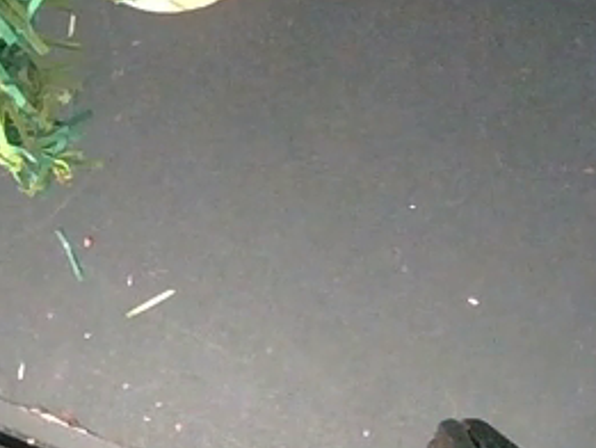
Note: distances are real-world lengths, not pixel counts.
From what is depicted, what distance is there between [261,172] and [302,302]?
51mm

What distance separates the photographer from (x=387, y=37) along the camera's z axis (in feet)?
1.094

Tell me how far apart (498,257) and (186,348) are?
0.122 metres

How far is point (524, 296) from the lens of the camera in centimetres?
32.3

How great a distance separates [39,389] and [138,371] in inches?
1.81

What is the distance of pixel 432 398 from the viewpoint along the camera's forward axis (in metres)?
0.330

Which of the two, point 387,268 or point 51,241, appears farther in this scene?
point 51,241

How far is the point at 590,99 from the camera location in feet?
1.042

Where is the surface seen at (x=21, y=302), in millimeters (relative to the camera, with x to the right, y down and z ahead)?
(-117, 34, 369)

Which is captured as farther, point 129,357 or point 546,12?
point 129,357

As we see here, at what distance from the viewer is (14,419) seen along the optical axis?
1.222 feet

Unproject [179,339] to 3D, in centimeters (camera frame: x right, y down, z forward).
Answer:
(-4.7, 4.5, 35.2)

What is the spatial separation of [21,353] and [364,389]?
0.469 ft

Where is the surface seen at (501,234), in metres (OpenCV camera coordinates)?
(0.069, 0.003, 0.325)

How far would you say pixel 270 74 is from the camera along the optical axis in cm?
34.4

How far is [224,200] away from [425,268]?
0.079m

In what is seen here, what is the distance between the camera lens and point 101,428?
36.1cm

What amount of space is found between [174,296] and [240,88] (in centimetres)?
8.6

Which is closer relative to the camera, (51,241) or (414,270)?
(414,270)

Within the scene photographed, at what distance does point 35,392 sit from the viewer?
36.8 cm

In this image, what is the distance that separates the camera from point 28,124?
0.549 feet
